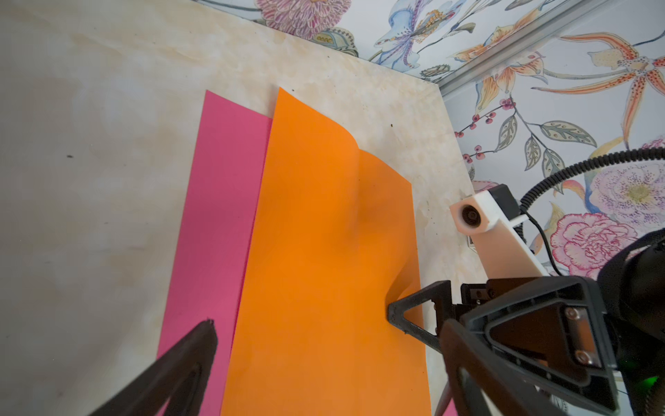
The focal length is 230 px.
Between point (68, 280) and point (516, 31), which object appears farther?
point (516, 31)

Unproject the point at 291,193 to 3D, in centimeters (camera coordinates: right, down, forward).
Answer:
(-2.8, -0.6, 17.3)

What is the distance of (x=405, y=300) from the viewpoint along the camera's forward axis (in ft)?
0.728

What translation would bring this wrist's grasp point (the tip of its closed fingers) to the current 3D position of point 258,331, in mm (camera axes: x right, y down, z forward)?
(-41, 19, 40)

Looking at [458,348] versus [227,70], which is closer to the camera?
[458,348]

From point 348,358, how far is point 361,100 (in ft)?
0.817

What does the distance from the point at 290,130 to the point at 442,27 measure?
0.975 ft

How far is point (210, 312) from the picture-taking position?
122mm

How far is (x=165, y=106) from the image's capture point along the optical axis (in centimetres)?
13.0

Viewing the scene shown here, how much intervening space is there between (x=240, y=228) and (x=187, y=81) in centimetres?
9.0

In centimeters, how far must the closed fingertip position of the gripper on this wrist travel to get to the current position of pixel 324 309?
7.7

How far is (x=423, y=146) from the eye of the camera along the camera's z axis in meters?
0.378

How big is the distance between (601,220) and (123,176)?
723 mm

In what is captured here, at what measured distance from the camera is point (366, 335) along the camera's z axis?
7.56 inches

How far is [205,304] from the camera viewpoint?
12.1 cm

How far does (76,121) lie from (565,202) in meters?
0.716

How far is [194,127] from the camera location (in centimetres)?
13.8

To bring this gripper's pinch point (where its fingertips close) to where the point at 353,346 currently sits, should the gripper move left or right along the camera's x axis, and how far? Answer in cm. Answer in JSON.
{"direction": "right", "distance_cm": 1.9}

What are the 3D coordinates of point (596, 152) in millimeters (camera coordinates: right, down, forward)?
(507, -90, 441)

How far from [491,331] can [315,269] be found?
121 millimetres

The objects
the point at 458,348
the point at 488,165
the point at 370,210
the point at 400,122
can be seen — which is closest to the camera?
the point at 458,348

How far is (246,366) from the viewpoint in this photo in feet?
0.414

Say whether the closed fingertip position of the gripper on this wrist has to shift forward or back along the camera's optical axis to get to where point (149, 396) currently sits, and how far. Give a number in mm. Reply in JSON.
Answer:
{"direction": "back", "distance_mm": 33}

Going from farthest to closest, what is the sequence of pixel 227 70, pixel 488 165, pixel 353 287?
pixel 488 165
pixel 353 287
pixel 227 70

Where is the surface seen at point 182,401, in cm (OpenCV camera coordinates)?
(-5.0, 6.4, 8.0)

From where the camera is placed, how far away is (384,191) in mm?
262

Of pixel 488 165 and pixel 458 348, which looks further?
pixel 488 165
